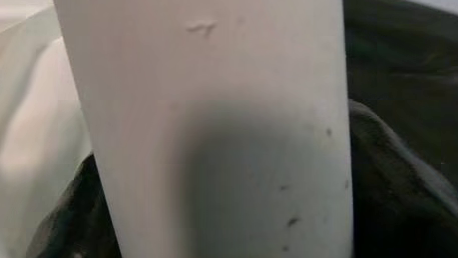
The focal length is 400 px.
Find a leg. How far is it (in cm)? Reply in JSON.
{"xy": [197, 84], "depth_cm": 5.3}
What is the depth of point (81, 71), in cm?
5.8
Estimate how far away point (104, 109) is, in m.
0.057
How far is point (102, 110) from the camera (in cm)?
5.7
